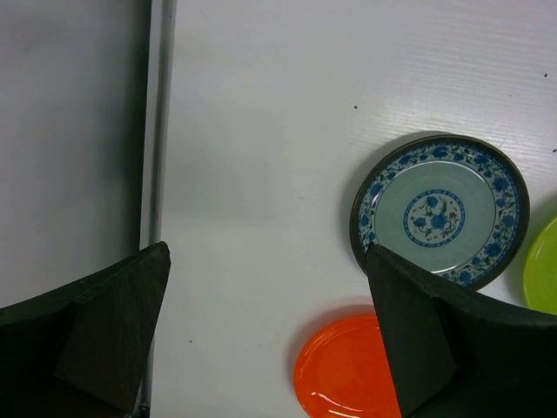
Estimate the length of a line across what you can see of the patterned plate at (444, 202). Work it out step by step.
Physical span ≈ 14.6 cm
Edges: (358, 192), (527, 223)
Span in pixels = √((527 - 358)² + (223 - 192)²) = 172 px
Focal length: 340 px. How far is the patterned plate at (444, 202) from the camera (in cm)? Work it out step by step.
Depth = focal length × physical span / span in pixels = 340 × 14.6 / 172 = 28.9 cm
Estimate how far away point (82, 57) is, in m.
0.29
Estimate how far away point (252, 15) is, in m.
0.27
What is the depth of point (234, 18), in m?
0.27
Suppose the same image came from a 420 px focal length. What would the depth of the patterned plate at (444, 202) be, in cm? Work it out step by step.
Depth = focal length × physical span / span in pixels = 420 × 14.6 / 172 = 35.7 cm
